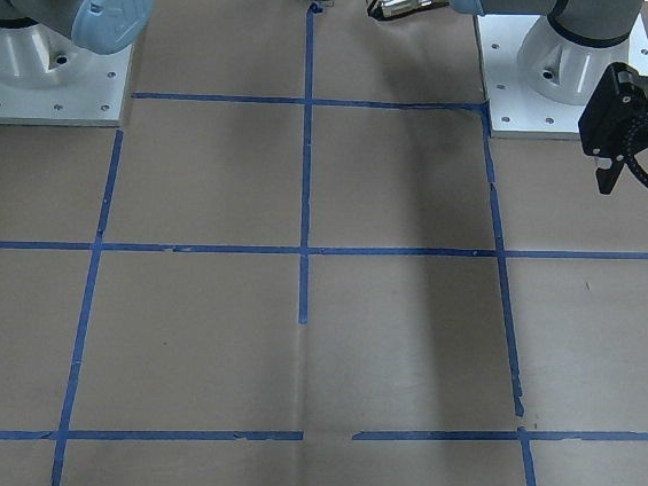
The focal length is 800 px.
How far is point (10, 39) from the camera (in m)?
1.014
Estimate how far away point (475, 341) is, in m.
0.921
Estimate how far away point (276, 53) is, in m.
1.141
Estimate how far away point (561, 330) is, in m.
0.937
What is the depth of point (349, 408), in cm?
87.1
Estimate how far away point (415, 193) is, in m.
1.027
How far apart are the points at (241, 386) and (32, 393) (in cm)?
22.4
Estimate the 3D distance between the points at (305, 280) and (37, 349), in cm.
31.1
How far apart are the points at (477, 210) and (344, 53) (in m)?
0.327
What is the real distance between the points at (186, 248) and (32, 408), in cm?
25.4
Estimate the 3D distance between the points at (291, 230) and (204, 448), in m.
0.297
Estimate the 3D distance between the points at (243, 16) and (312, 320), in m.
0.521
